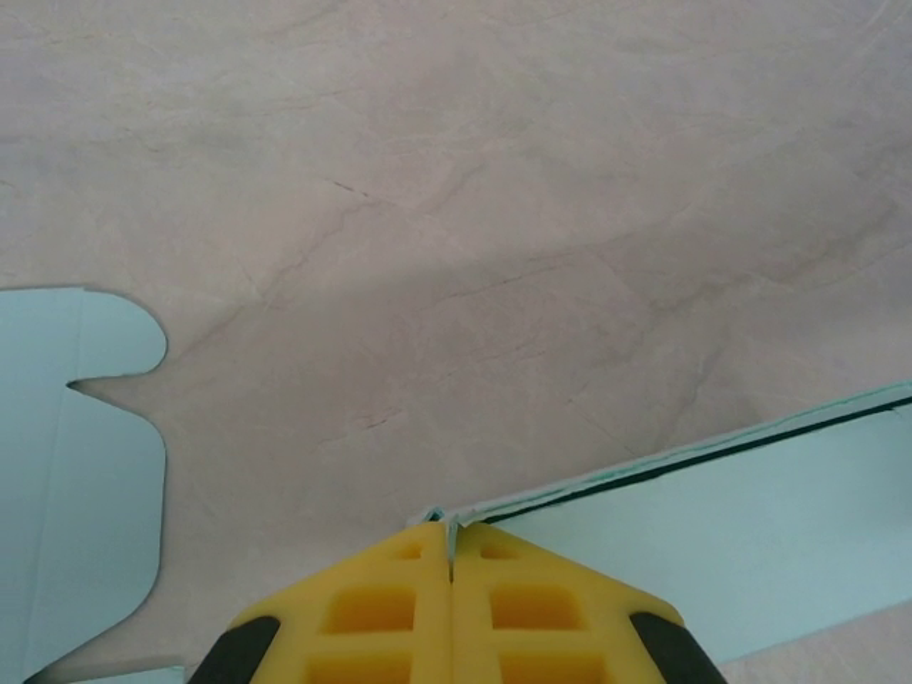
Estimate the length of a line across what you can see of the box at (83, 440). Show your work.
Real span ≈ 13.4 cm
Endpoints: (83, 288), (83, 643)
Span in the image = 643 − 288 = 355 px
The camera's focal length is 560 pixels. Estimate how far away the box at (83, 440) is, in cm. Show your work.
Depth = focal length × real span ÷ span in the image = 560 × 13.4 ÷ 355 = 21.1 cm
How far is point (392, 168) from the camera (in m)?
0.27
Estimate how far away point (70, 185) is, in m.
0.25
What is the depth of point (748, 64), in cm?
31.7
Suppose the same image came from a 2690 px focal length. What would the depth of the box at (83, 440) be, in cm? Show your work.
Depth = focal length × real span ÷ span in the image = 2690 × 13.4 ÷ 355 = 101.5 cm
